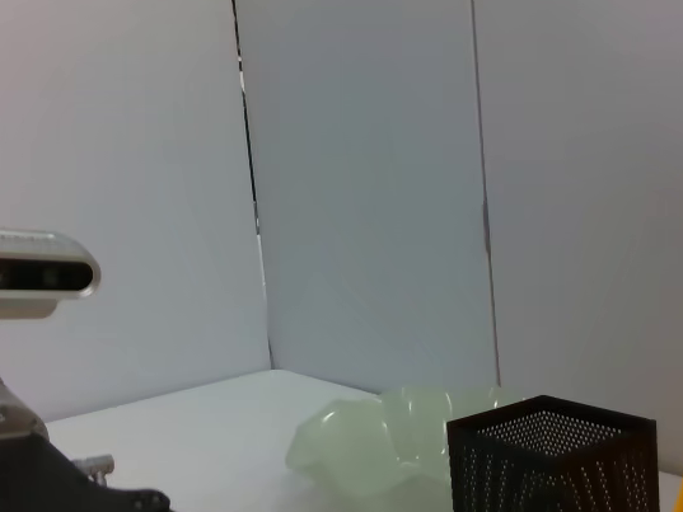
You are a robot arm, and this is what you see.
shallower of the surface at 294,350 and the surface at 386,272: The surface at 386,272
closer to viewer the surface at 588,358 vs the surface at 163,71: The surface at 588,358
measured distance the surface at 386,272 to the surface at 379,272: 10 mm
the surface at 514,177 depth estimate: 673 mm
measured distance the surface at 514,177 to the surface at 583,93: 95 mm
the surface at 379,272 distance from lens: 838 mm
